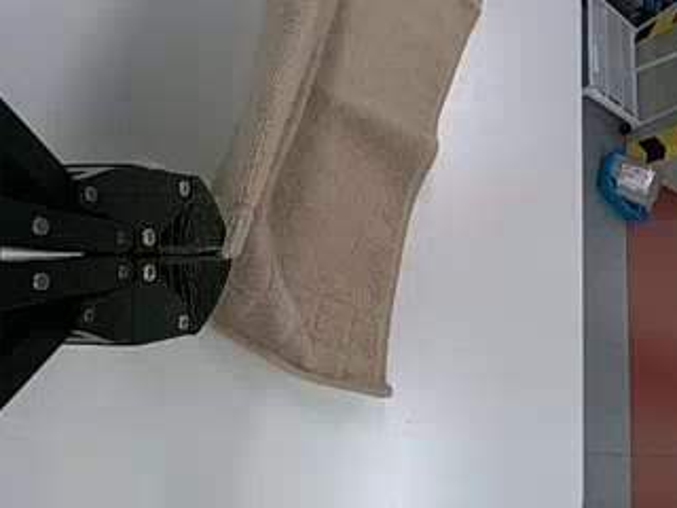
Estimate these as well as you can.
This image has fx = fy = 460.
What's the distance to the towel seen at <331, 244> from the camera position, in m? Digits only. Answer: 0.332
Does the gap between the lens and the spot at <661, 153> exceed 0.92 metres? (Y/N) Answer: Y
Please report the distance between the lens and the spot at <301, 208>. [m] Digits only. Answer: 0.325
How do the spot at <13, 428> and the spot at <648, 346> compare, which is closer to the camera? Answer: spot at <13, 428>
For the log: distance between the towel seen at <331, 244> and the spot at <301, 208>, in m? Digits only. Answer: 0.033
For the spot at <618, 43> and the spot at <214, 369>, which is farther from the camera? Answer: spot at <618, 43>
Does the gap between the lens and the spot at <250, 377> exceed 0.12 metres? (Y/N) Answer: Y
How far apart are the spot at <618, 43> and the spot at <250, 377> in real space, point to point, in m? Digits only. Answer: 2.493
